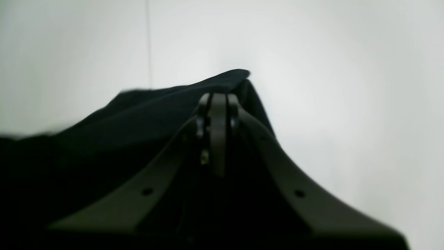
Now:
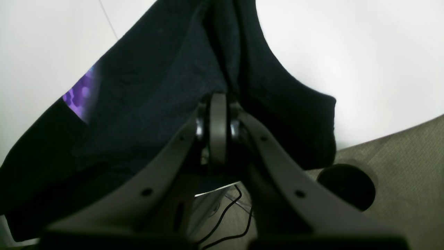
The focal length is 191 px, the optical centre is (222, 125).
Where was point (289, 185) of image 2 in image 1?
on the gripper
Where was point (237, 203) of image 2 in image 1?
out of view
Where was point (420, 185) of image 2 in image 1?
out of view
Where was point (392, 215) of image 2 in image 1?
out of view
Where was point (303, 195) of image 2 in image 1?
on the gripper
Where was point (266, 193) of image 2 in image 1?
on the gripper
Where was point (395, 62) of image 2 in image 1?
out of view
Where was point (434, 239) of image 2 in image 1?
out of view
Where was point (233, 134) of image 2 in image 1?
moved
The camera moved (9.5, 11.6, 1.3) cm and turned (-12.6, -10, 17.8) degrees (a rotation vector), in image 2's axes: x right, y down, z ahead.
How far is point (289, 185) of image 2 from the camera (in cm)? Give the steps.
In image 1: it moves with the camera, so can't triangulate
Depth by eye: about 6.1 cm
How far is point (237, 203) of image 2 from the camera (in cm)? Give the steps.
In image 1: out of view, so can't triangulate
Depth by eye: about 98.9 cm
